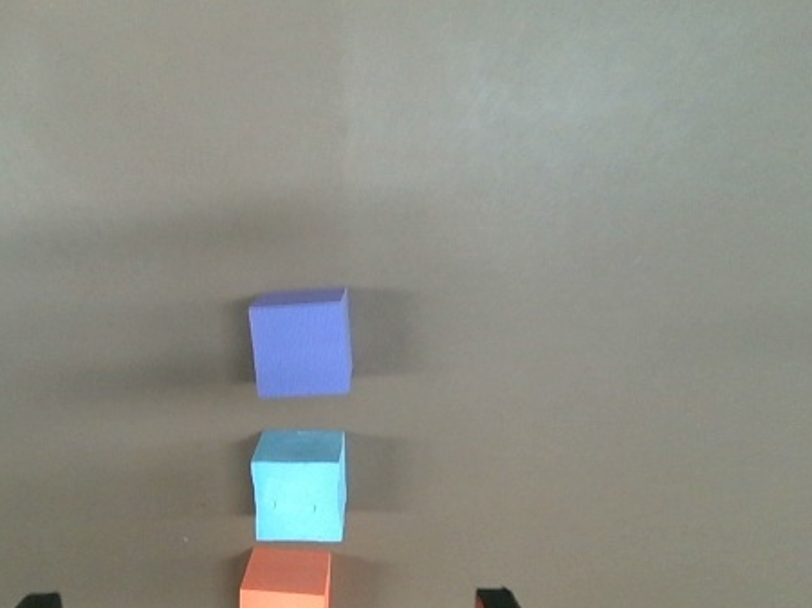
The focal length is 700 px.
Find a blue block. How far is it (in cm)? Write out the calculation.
Location: (298, 466)
Edge pixels: (298, 432), (298, 540)
Size in the image = 540 - 432 = 108 px
Physical size ≈ 7.8 cm
Depth = focal length · physical size / size in the image = 700 · 7.8 / 108 = 50.6 cm
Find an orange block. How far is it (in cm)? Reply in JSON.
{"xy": [286, 583], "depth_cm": 51.1}
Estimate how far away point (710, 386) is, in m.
0.48
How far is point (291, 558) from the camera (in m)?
0.54
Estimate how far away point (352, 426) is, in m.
0.52
